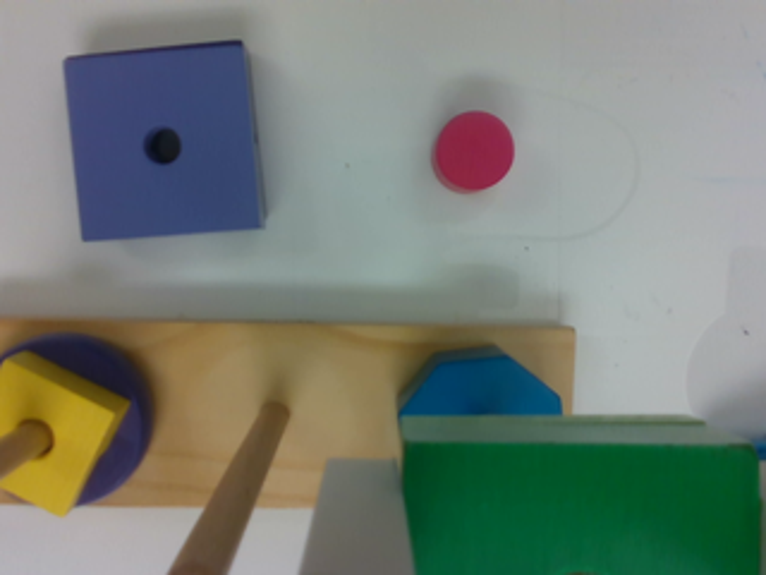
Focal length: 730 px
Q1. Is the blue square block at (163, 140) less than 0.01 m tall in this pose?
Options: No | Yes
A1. No

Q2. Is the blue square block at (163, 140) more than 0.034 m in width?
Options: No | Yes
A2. Yes

